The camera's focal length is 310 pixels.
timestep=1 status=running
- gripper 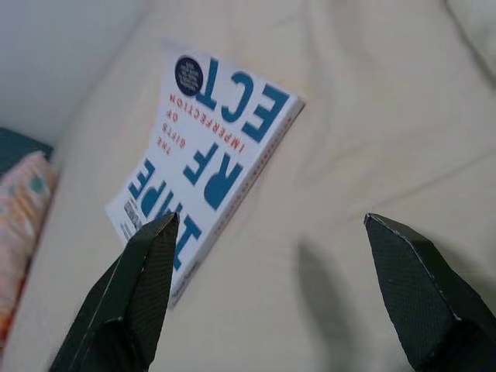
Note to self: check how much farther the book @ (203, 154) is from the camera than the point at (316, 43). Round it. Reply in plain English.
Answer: About 4 cm further away.
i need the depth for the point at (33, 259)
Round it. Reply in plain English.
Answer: I'd say 77 cm.
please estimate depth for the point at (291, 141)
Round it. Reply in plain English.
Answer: About 19 cm from the camera.
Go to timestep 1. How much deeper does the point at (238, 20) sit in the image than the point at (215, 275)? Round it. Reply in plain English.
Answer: That's about 16 cm.
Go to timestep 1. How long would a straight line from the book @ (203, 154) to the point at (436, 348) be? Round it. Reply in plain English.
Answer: Close to 20 cm.
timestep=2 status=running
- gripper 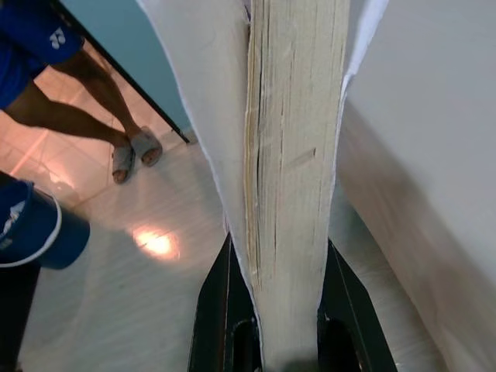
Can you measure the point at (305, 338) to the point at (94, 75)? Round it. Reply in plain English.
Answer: Best guess: 132 cm.
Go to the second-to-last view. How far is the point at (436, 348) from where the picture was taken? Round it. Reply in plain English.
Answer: Looks like 7 cm.
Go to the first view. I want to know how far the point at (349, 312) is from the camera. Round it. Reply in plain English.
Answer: Depth: 12 cm.
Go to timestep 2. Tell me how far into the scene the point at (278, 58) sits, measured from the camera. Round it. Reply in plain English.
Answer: Estimated at 6 cm.
